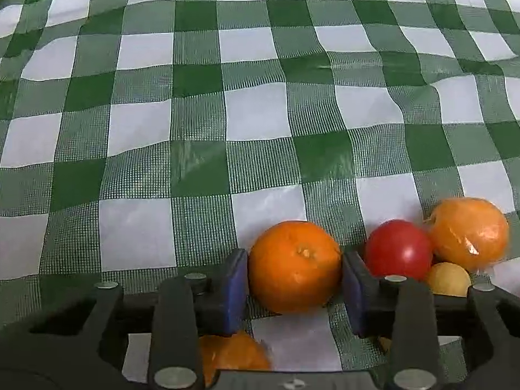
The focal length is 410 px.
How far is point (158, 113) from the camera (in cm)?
19.6
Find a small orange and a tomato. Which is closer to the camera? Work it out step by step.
Small orange: at (294, 263), depth ≈ 13.7 cm
Tomato: at (397, 246), depth ≈ 16.4 cm
Compare the depths: 13.7 < 16.4
Closer: small orange
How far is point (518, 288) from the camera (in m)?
0.181
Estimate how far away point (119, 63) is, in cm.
21.2
